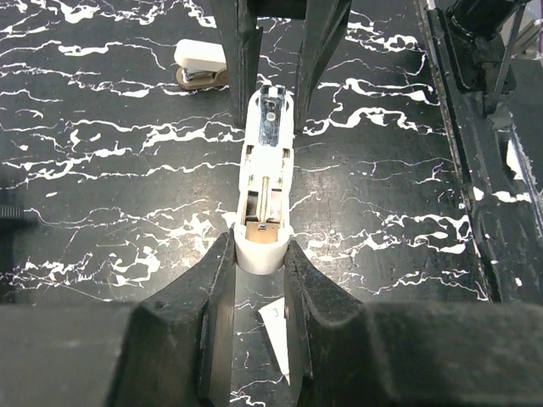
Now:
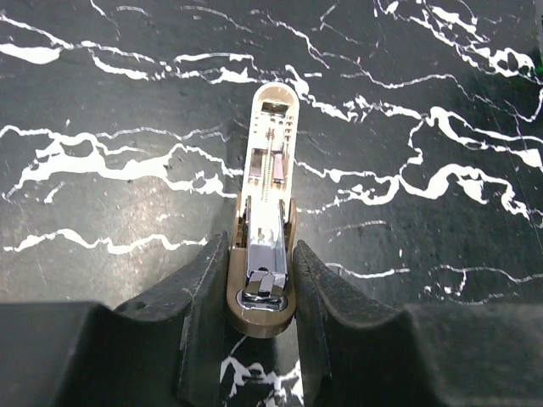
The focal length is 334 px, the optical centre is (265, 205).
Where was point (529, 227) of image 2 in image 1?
[417, 135]
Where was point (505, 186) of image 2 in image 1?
[399, 114]
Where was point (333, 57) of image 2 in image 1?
[283, 64]
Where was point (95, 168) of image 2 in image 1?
[172, 137]
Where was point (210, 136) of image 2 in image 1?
[223, 115]
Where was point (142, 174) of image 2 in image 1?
[193, 137]
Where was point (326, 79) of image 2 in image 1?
[280, 76]
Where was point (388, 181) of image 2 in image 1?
[322, 122]
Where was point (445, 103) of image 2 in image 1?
[355, 75]
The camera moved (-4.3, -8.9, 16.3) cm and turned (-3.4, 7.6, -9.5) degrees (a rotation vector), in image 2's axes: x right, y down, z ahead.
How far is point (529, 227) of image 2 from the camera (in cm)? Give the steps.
Match in image 1: (417, 135)
Lens distortion: small
Corrected for the turn = (417, 135) rotated by (3.4, -7.6, 9.5) degrees = (378, 140)
Shift in x = 378 - 529 = -151 px
Pixels from centre = 378 - 265 = 113 px
Depth = (focal length * move right - pixels from centre * move ahead) / shift = (334 * (-4.3) - 113 * 16.3) / (-151) = (-1436.2 - 1841.9) / (-151) = -3278.1 / (-151) = 21.7 cm
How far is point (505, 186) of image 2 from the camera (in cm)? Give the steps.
Match in image 1: (399, 114)
Lens distortion: small
Corrected for the turn = (399, 114) rotated by (3.4, -7.6, 9.5) degrees = (366, 116)
Shift in x = 366 - 505 = -139 px
Pixels from centre = 366 - 265 = 101 px
Depth = (focal length * move right - pixels from centre * move ahead) / shift = (334 * (-4.3) - 101 * 16.3) / (-139) = (-1436.2 - 1646.3) / (-139) = -3082.5 / (-139) = 22.2 cm
